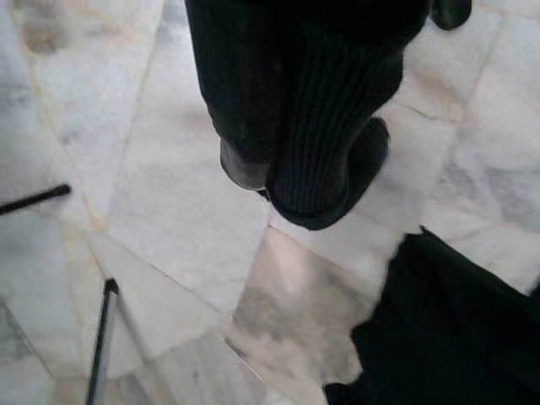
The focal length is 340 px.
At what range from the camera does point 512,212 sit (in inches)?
24.53

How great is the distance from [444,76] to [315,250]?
1.260 feet

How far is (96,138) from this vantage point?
0.635 meters

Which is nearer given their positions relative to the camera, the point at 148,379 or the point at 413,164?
the point at 413,164

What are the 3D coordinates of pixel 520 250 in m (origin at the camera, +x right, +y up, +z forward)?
(0.472, -0.082, 0.636)

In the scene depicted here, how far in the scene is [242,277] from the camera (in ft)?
2.234

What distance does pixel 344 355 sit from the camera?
70.8 cm

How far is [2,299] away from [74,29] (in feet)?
1.925

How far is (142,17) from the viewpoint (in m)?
0.584

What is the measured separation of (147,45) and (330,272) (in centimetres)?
53.9

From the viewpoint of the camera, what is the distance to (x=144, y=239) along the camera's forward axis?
0.674 meters

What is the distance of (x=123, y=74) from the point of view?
1.993 ft

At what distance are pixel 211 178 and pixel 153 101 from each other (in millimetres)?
175

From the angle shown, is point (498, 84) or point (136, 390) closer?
point (498, 84)

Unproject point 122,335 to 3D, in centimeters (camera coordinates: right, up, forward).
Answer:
(-32.5, -27.9, 72.7)

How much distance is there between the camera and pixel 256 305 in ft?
2.272

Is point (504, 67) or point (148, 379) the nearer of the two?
point (504, 67)

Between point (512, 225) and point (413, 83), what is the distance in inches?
12.89

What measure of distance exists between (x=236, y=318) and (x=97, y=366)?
26.4cm

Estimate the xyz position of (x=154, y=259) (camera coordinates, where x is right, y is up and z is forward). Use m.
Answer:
(-0.238, -0.106, 0.682)

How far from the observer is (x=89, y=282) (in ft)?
2.308
